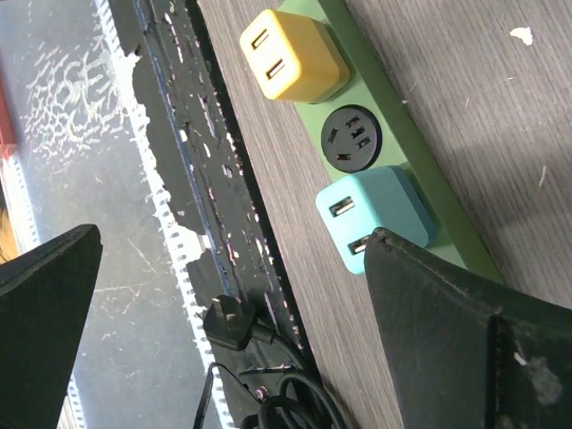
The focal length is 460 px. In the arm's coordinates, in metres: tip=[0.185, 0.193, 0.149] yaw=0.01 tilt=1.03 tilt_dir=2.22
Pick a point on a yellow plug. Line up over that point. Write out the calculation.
Yellow plug: pixel (301, 71)
Going straight down, the gripper lands at: (339, 210)
Gap right in the image ≈ -0.024 m
Gap up in the image ≈ 0.061 m
Image right, in the arm's axes = (cos(yaw), sin(yaw)) = (cos(0.01), sin(0.01)) = (1.000, 0.010)
Image up, in the arm's axes = (-sin(yaw), cos(yaw)) = (-0.010, 1.000)
Move = gap right × image right + gap up × image up = -0.024 × (1.000, 0.010) + 0.061 × (-0.010, 1.000) = (-0.025, 0.061) m
New position = tip + move = (0.185, 0.193) + (-0.025, 0.061) = (0.160, 0.254) m
Length of the move = √((-0.025)² + 0.061²) = 0.066 m
Lined up before moving (within 0.02 m)? 0.066 ≥ 0.02, so no
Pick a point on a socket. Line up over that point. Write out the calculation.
Socket: pixel (350, 129)
Going straight down, the gripper lands at: (339, 210)
Gap right in the image ≈ -0.024 m, ignoring height (the point only appears right of the landing spot because of the viewpoint)
Gap up in the image ≈ 0.034 m
Image right, in the arm's axes = (cos(yaw), sin(yaw)) = (cos(0.01), sin(0.01)) = (1.000, 0.010)
Image up, in the arm's axes = (-sin(yaw), cos(yaw)) = (-0.010, 1.000)
Move = gap right × image right + gap up × image up = -0.024 × (1.000, 0.010) + 0.034 × (-0.010, 1.000) = (-0.024, 0.034) m
New position = tip + move = (0.185, 0.193) + (-0.024, 0.034) = (0.161, 0.227) m
Length of the move = √((-0.024)² + 0.034²) = 0.042 m
Lined up before moving (within 0.02 m)? 0.042 ≥ 0.02, so no
